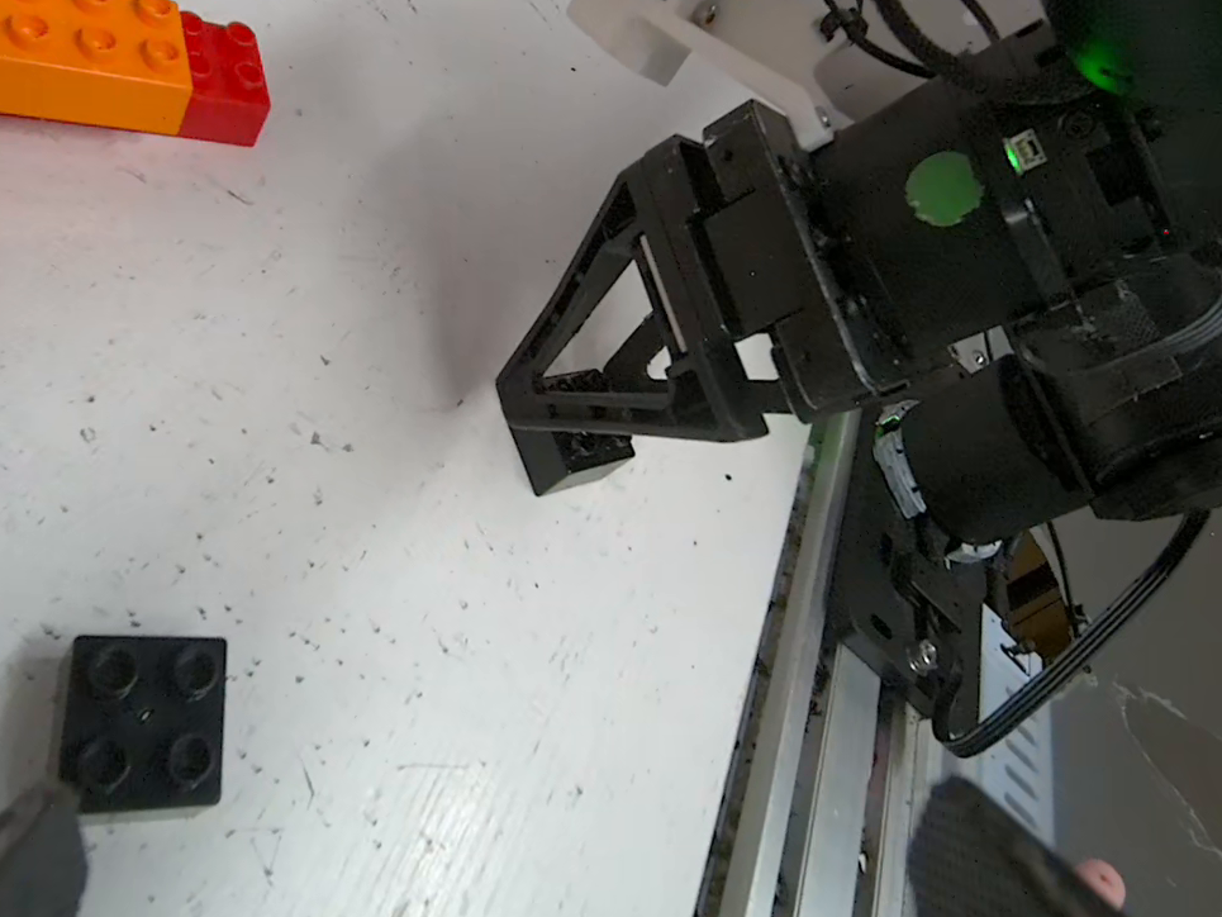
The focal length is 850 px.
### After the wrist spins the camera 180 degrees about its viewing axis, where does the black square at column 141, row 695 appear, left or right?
right

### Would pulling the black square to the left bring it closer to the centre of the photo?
no

